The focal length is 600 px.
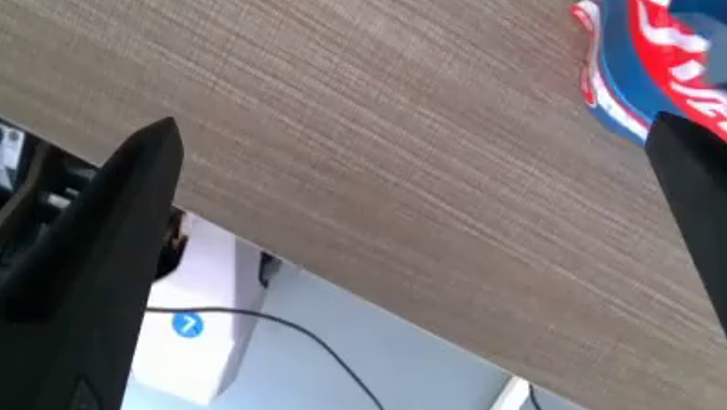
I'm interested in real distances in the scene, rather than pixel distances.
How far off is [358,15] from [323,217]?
0.320 feet

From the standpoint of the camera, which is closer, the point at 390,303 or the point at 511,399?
the point at 390,303

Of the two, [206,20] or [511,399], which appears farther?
[511,399]

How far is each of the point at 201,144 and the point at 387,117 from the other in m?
0.089

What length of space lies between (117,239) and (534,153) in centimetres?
22.6

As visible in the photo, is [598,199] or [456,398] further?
[456,398]

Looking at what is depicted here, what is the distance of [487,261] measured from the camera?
30.0cm

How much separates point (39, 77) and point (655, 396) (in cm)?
35.0

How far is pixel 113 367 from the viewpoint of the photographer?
0.089 meters

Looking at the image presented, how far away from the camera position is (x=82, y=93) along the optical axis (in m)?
0.274

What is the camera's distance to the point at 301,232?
29.6cm

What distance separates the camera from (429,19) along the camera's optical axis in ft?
0.851

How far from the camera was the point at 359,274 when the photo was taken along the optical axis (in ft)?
0.996

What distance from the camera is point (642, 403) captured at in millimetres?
326

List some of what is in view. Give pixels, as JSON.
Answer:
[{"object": "packet", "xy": [676, 51]}]

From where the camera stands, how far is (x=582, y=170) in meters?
0.283

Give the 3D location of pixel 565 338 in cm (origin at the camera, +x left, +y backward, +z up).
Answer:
(-10.5, -31.4, -6.9)

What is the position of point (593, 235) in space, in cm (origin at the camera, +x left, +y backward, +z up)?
(-11.3, -29.5, -1.5)
